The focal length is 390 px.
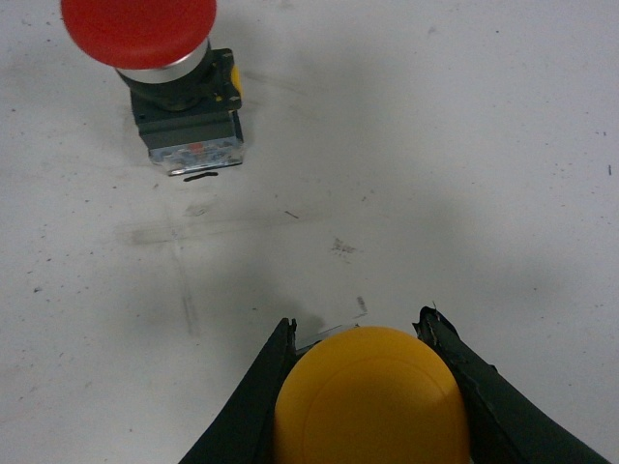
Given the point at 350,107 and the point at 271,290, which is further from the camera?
the point at 350,107

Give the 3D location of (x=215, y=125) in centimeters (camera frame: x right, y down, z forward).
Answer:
(-3.4, -3.9, 13.6)

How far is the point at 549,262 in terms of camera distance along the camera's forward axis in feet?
0.544

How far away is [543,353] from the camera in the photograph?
15.6cm

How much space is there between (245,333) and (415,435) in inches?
3.63

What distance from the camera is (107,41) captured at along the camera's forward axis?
9.5cm

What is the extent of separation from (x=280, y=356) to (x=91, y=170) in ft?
0.430

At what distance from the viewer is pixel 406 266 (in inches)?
6.33

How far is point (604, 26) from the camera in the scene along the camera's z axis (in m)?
0.201

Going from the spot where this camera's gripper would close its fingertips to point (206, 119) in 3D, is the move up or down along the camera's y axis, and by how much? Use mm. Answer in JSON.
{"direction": "up", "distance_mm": 63}

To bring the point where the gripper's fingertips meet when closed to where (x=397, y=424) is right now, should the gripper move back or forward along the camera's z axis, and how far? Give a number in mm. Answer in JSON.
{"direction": "back", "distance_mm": 31}

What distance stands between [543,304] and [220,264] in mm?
136

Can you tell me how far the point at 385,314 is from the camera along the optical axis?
6.11 inches

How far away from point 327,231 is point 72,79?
13.5cm

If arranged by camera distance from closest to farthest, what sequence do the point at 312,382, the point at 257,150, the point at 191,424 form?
1. the point at 312,382
2. the point at 191,424
3. the point at 257,150

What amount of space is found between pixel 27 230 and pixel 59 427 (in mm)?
78

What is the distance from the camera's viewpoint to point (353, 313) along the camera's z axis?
0.507 ft

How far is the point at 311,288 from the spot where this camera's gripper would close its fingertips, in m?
0.056

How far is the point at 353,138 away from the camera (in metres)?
0.174

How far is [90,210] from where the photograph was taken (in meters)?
0.159

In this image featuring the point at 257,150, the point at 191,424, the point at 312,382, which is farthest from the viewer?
the point at 257,150

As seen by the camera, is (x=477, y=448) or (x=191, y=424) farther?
(x=191, y=424)

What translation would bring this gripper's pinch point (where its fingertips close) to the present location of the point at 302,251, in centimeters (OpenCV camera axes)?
(-1.1, -1.6, 5.9)

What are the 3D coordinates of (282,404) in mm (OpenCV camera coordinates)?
(-5, 32, 72)

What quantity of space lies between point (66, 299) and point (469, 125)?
190 millimetres

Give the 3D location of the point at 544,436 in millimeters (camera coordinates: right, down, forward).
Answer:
(39, 33, 63)
